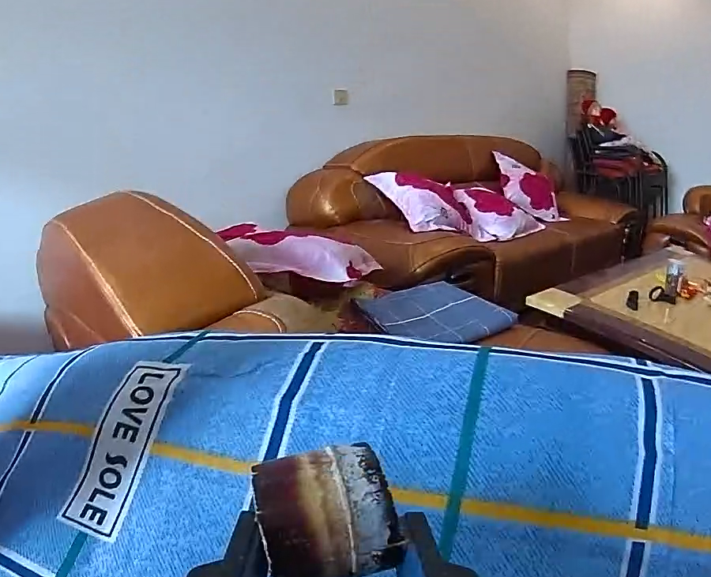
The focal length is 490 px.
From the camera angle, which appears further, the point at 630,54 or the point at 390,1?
the point at 630,54

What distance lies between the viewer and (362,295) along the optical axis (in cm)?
140.2

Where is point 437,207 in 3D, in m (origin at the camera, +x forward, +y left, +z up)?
(2.079, -0.352, 0.358)

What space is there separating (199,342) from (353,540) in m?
0.18

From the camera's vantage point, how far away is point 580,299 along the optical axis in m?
1.33

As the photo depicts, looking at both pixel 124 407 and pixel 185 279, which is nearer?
pixel 124 407

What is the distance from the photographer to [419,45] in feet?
8.96

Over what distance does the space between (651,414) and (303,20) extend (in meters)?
2.59

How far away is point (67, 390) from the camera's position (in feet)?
0.78

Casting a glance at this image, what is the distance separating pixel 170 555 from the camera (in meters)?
0.17

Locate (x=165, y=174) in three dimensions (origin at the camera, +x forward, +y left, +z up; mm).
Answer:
(2032, 830, 544)

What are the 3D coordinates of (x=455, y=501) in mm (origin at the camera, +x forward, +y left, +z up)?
(169, -39, -79)

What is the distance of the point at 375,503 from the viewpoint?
0.320ft

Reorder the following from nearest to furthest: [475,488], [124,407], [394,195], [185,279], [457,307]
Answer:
[475,488]
[124,407]
[185,279]
[457,307]
[394,195]

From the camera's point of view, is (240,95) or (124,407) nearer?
(124,407)

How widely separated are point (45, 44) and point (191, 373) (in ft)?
6.94

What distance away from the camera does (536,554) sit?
0.15m

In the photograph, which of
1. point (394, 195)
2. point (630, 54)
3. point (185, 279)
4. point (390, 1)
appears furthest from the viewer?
point (630, 54)

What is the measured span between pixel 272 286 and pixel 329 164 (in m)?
1.37

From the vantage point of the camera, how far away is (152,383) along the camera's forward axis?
8.92 inches

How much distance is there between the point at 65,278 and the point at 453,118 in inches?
101.75

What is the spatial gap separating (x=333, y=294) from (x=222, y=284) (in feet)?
1.40

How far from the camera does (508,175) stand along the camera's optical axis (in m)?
2.75
